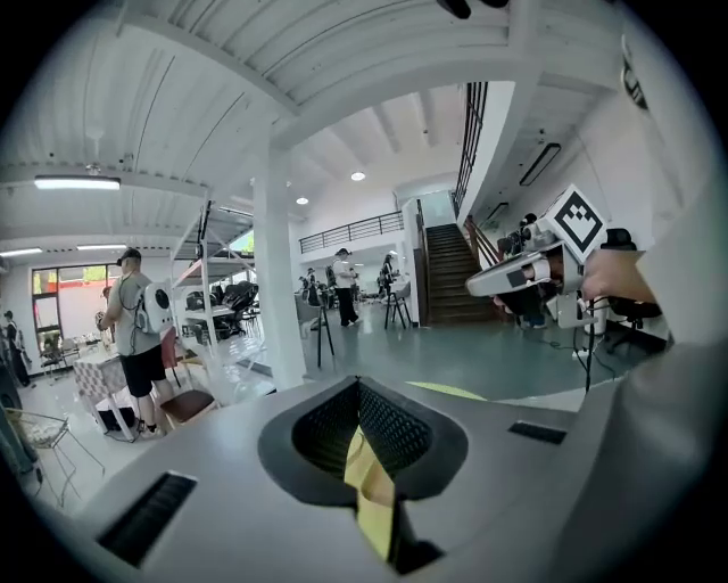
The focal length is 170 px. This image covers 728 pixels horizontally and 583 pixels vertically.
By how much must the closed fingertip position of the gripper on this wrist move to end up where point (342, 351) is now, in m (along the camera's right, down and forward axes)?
(-0.217, 0.688, 1.890)

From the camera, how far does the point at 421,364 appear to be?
145.6cm

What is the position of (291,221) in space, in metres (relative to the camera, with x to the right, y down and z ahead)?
(-3.009, -3.022, 6.960)

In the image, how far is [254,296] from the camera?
1296 millimetres

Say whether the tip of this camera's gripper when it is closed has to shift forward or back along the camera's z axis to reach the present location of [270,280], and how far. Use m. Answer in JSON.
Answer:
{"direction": "forward", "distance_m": 1.149}

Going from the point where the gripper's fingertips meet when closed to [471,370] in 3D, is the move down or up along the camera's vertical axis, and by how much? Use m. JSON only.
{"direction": "down", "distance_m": 0.613}

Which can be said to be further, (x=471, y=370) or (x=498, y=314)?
(x=498, y=314)

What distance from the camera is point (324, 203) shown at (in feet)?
22.68

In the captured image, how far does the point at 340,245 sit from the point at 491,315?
5.79m

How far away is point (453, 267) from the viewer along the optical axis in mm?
3527

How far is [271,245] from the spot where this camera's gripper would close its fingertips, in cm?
144.3

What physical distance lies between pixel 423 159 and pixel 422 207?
6.074ft

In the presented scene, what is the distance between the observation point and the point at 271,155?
1.24 m

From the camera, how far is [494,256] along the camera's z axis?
101.13 inches

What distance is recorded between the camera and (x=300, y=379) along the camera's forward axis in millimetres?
1423

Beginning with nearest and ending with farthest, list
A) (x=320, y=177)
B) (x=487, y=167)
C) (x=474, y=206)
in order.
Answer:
(x=487, y=167), (x=474, y=206), (x=320, y=177)

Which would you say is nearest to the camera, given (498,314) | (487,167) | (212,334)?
(212,334)

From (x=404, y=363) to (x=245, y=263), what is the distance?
1.70m

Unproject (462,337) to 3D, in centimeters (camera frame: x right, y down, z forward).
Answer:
(126.4, 59.0, 190.0)

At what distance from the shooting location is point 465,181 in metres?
3.36

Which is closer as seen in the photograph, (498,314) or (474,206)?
(498,314)

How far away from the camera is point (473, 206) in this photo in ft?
10.19

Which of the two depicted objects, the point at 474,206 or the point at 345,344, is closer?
the point at 345,344

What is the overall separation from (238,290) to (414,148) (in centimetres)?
712.5

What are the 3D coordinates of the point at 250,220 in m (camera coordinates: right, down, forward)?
(-1.039, -0.664, 1.404)

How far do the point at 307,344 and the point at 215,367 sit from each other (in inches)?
53.05

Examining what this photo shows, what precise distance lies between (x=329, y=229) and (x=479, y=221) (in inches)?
216.35
